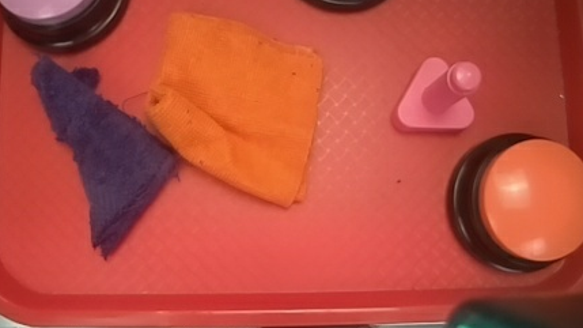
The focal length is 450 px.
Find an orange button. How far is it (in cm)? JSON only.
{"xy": [536, 200], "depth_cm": 25.3}
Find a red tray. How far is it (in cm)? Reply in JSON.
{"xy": [275, 266], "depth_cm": 28.7}
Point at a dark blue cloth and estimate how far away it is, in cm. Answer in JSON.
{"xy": [103, 153], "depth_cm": 28.1}
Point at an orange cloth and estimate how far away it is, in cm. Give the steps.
Location: (237, 106)
Opposite edges: (156, 83), (314, 131)
Span in pixels = √((314 − 156)² + (131 − 83)²) = 165 px
Actual span ≈ 10.1 cm
Depth = focal length × actual span ÷ span in pixels = 450 × 10.1 ÷ 165 = 27.5 cm
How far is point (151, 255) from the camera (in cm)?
28.5
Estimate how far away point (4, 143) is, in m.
0.286
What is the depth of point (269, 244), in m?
0.287
